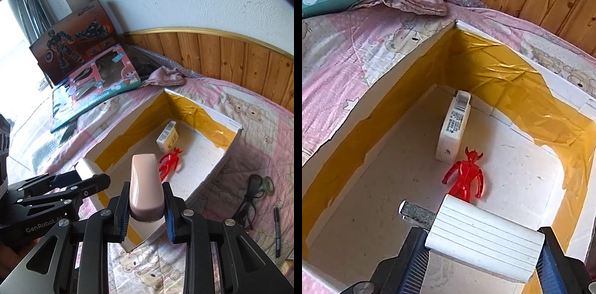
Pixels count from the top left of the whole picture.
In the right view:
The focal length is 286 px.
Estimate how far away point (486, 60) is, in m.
0.34
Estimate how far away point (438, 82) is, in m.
0.40
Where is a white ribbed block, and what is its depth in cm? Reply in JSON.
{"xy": [488, 244], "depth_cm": 10.2}
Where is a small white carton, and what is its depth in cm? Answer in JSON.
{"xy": [454, 126], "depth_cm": 31.9}
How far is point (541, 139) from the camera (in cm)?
40.7
